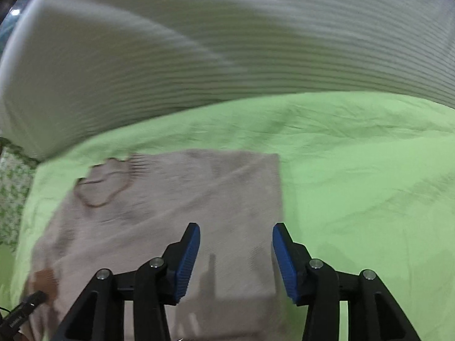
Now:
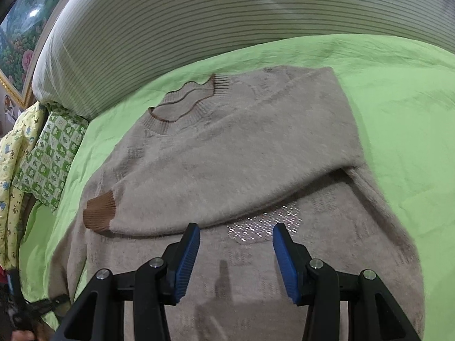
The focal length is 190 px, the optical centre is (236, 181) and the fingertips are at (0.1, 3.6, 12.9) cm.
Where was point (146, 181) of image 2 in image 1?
[80, 269]
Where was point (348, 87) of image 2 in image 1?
[296, 183]
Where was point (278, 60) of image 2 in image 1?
[208, 137]
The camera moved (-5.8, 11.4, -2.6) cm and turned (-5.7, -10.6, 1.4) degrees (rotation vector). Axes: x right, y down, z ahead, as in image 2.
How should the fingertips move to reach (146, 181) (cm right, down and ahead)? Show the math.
Same point in image 1: (80, 269)
Lens distortion: too large to triangulate
Estimated depth ≈ 24.0 cm
Right of the camera ≈ -12.4 cm
Down from the camera ≈ -0.1 cm
Offset = (right, down, depth) - fingertips = (-12.4, -0.1, 24.0) - (0.1, 3.6, 12.9) = (-12.5, -3.7, 11.1) cm
Between the fingers? no
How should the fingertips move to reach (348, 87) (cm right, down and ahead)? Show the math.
Same point in image 1: (296, 183)
Lens distortion: too large to triangulate
Estimated depth ≈ 20.1 cm
Right of the camera ≈ 15.3 cm
Down from the camera ≈ -12.8 cm
Offset = (right, down, depth) - fingertips = (15.3, -12.8, 20.1) - (0.1, 3.6, 12.9) = (15.2, -16.4, 7.2) cm
Between the fingers? no
